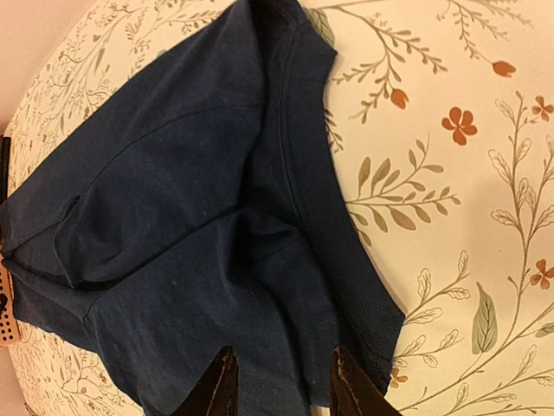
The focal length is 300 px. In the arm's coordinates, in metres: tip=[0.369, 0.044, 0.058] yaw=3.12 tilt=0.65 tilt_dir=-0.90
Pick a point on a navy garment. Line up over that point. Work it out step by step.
Navy garment: at (183, 230)
Where the gripper would land: (321, 321)
Gap right in the image: about -0.083 m
Gap up in the image: about 0.044 m
Image right, in the arm's axes = (cos(yaw), sin(yaw)) = (cos(3.12), sin(3.12)) = (-1.000, 0.022)
Image up, in the arm's axes = (-sin(yaw), cos(yaw)) = (-0.022, -1.000)
Move = gap right * image right + gap up * image up = -0.083 * (-1.000, 0.022) + 0.044 * (-0.022, -1.000) = (0.082, -0.046) m
Goal = tip + move = (0.369, 0.044) + (0.082, -0.046) = (0.451, -0.002) m
Length of the move = sqrt(0.082^2 + (-0.046)^2) = 0.094 m
Already lined up (within 0.02 m)? 0.094 >= 0.02, so no
